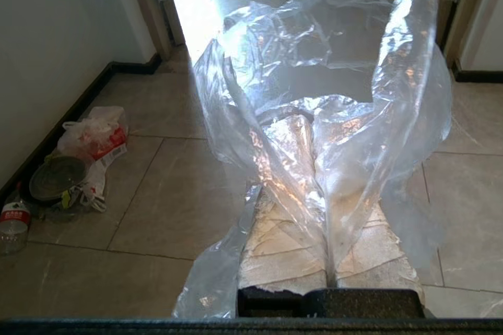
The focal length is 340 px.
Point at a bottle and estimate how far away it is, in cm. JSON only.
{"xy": [11, 235], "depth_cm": 86.7}
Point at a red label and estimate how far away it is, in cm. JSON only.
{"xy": [15, 213], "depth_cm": 88.8}
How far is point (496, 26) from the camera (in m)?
1.088
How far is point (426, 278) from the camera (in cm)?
75.1
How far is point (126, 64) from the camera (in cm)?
140.1
